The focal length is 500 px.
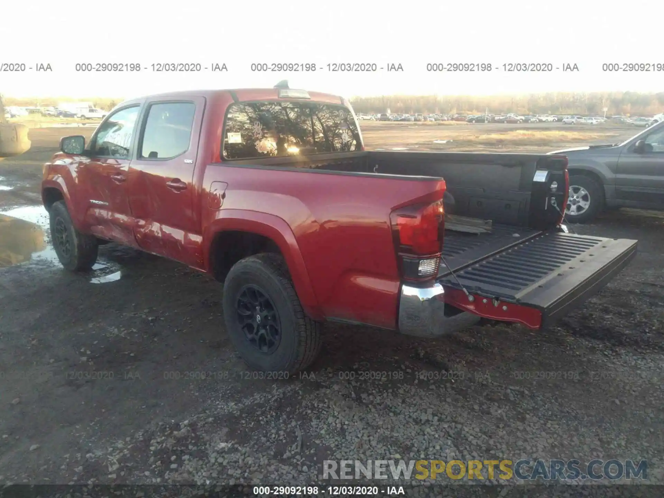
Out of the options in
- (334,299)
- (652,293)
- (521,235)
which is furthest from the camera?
(652,293)

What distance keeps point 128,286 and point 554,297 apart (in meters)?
4.26

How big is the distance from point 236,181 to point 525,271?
1.93 metres

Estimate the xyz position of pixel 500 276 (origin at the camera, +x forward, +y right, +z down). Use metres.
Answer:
(2.96, 1.00, 0.16)

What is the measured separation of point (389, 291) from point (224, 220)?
1.32 meters

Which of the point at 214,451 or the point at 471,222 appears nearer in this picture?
the point at 214,451

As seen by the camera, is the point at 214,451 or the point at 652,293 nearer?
the point at 214,451

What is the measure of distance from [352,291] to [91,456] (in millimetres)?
1664

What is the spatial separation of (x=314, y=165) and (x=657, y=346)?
9.86 ft

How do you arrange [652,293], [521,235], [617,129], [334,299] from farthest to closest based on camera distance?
[617,129]
[652,293]
[521,235]
[334,299]

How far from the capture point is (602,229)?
7359 millimetres

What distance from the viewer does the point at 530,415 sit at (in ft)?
9.70

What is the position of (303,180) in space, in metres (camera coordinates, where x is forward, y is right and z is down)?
(2.96, -0.17, -0.40)

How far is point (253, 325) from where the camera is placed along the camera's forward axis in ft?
11.4

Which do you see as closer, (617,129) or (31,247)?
(31,247)

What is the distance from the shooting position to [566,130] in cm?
2123

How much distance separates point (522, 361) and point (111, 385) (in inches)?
113

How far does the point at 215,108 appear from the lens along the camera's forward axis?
364cm

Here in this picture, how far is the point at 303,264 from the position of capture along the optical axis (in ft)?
9.72

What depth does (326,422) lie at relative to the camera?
2.95 meters

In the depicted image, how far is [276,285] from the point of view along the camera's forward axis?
316cm

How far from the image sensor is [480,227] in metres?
4.02

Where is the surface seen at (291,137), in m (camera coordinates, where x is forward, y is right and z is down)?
(4.21, -0.34, -0.93)
